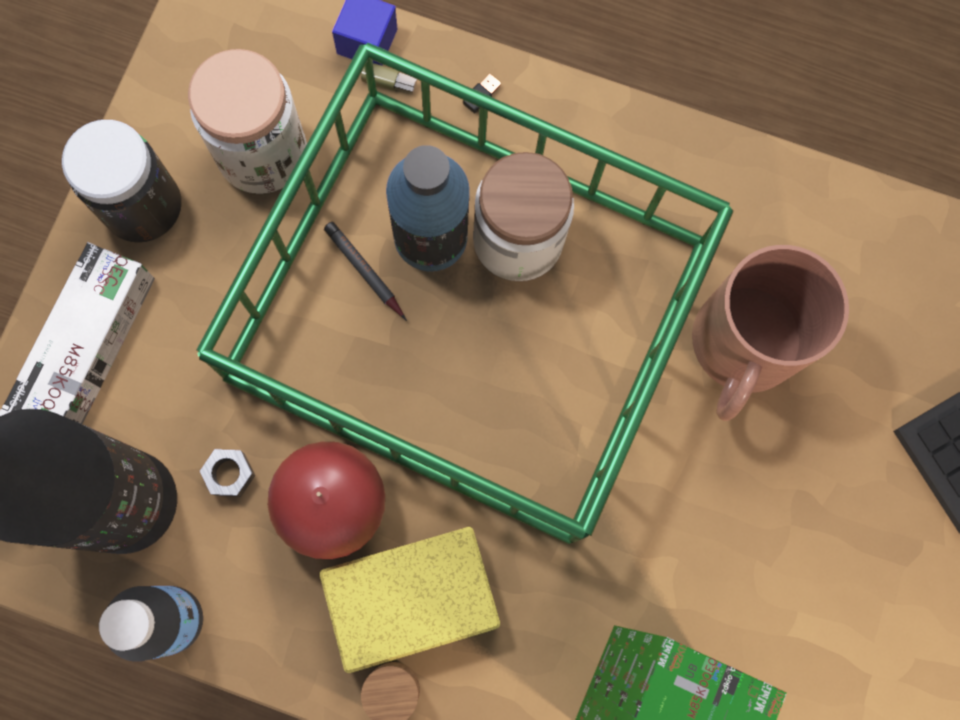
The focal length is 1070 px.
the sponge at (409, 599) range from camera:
74.3 centimeters
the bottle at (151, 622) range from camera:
66.8 centimeters
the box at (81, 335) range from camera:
77.1 centimeters
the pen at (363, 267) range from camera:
81.6 centimeters
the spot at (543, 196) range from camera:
73.9 centimeters
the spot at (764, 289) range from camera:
82.2 centimeters
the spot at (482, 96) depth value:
76.4 centimeters
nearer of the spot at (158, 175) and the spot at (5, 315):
The spot at (158, 175)
